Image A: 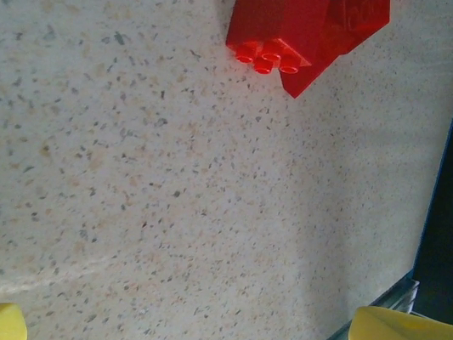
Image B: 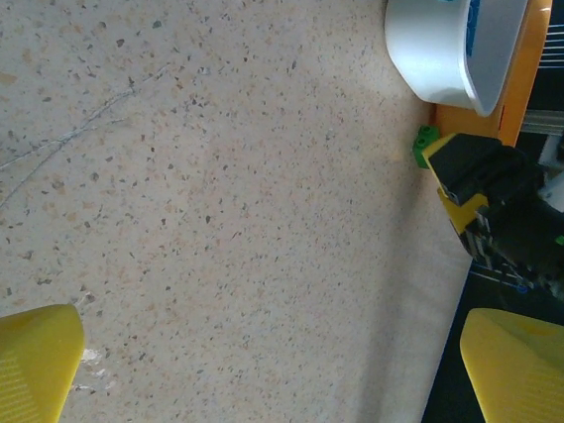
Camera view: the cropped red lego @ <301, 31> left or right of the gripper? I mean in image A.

The answer is right.

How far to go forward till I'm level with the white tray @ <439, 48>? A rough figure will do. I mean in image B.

The white tray @ <439, 48>: 220 millimetres.

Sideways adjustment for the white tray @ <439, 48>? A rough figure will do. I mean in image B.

Roughly 118 millimetres right.

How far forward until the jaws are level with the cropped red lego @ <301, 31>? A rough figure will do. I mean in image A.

105 millimetres along the approach axis.

